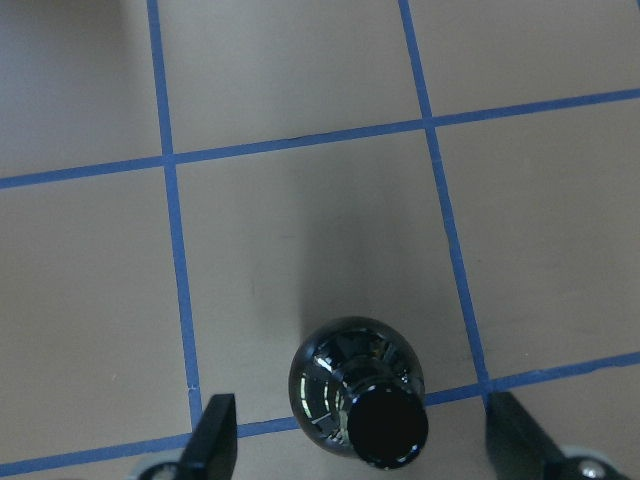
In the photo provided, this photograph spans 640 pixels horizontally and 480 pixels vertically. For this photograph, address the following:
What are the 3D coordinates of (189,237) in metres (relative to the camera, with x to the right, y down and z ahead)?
(-0.117, -0.004, 0.407)

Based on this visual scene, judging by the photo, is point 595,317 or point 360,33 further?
point 360,33

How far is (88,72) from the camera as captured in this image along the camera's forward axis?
429mm

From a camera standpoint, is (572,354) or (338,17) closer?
(572,354)

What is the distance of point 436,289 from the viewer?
40.8 cm

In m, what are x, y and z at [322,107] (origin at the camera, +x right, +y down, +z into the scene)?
(0.000, -0.125, 0.432)

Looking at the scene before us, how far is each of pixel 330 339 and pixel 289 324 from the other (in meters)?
0.151

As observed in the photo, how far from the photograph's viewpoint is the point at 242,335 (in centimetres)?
39.5

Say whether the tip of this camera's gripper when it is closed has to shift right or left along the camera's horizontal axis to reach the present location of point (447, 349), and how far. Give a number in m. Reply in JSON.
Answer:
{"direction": "right", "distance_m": 0.095}

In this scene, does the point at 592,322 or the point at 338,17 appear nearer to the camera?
the point at 592,322

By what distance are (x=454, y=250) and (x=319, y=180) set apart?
136 mm

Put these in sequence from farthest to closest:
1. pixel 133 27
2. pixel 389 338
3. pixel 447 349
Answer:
pixel 133 27 > pixel 447 349 > pixel 389 338

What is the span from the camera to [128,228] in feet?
1.333

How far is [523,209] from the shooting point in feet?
1.390

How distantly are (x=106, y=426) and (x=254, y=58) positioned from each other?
0.348m

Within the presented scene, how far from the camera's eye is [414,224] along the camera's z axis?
0.417 metres

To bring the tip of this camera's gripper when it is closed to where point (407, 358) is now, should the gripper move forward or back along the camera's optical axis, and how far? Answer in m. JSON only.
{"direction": "forward", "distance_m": 0.095}

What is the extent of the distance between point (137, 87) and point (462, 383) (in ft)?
1.290

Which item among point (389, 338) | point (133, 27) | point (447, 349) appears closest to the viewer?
point (389, 338)

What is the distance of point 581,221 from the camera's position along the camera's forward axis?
424 mm

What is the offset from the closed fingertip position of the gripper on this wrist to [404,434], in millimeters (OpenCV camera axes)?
(15, 8, -3)

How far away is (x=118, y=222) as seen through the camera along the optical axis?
407mm

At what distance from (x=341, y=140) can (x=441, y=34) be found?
0.147 m

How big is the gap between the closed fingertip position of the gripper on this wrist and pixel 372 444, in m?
0.012

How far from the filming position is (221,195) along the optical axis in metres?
0.415

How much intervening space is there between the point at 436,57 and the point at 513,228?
0.179 metres

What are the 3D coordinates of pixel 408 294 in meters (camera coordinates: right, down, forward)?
(0.075, 0.046, 0.406)
